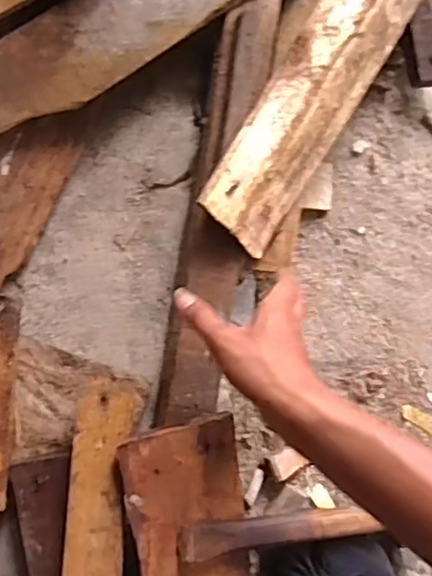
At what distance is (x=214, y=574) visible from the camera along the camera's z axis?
1.677ft

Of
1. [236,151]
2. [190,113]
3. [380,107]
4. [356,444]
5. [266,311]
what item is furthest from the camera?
[380,107]

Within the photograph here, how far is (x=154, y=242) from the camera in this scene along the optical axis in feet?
1.927

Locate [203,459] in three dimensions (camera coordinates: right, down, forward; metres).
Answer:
(-0.011, 0.140, 0.513)

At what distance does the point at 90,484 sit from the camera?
48.3 centimetres

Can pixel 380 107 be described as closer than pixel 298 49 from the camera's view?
No

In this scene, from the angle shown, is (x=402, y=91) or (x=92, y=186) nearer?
(x=92, y=186)

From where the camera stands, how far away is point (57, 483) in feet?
1.633

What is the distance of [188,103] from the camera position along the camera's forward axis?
2.003 ft

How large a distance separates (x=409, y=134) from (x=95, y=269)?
36.1 centimetres

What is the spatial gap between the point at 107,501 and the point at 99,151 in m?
0.314

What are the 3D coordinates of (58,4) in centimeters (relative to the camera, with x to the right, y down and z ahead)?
(-13.6, -24.5, 53.6)

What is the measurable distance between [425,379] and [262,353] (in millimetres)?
269

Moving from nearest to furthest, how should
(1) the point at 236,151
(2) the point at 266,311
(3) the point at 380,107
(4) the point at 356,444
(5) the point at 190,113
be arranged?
1. (4) the point at 356,444
2. (2) the point at 266,311
3. (1) the point at 236,151
4. (5) the point at 190,113
5. (3) the point at 380,107

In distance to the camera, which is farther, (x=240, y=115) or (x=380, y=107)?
(x=380, y=107)

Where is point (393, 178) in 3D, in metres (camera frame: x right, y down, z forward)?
(0.182, -0.114, 0.671)

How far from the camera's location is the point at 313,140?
58.7 centimetres

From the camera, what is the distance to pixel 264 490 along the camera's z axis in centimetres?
60.4

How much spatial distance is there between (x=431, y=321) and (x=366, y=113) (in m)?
0.226

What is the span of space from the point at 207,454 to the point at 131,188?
25.3 cm

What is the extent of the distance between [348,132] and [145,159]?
0.219 metres

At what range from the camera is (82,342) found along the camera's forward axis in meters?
0.560

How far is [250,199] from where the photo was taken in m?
0.548
